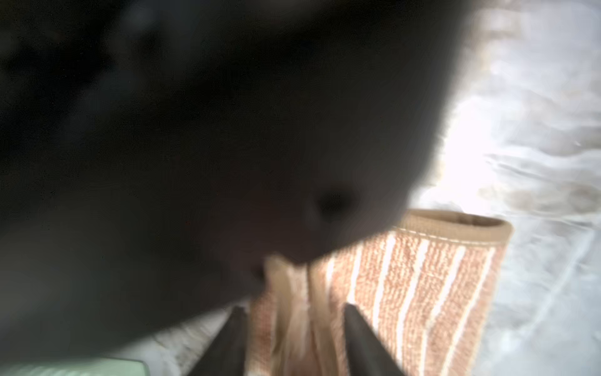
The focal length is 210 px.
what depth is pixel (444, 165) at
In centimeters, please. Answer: Approximately 11.7 centimeters.
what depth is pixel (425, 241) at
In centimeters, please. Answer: Approximately 9.1 centimeters.
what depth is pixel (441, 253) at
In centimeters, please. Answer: Approximately 8.8 centimeters.
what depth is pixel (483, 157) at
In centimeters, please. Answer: Approximately 11.3 centimeters.
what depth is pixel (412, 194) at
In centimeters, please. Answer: Approximately 12.1 centimeters.
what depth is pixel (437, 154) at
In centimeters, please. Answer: Approximately 11.7 centimeters.
